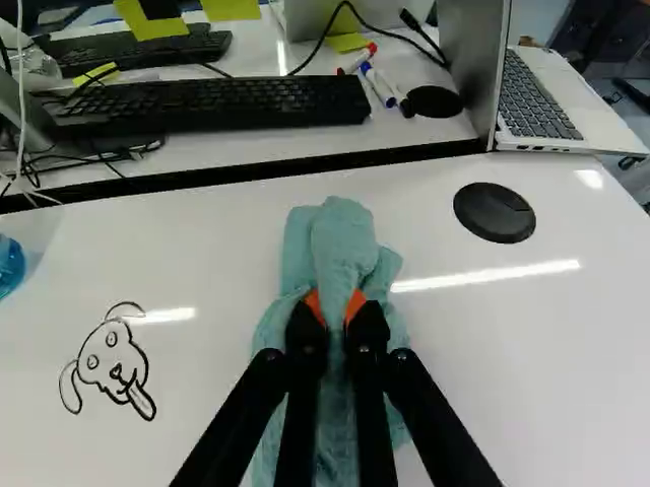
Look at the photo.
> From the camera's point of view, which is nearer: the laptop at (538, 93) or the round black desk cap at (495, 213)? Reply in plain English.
Comparing how far the laptop at (538, 93) and the round black desk cap at (495, 213) are from the camera, the nearer is the round black desk cap.
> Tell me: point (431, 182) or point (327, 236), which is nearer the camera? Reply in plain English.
Between point (431, 182) and point (327, 236), the one more in the foreground is point (327, 236).
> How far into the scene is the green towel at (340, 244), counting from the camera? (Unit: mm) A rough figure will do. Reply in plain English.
The estimated depth of the green towel at (340, 244) from the camera is 163 mm.
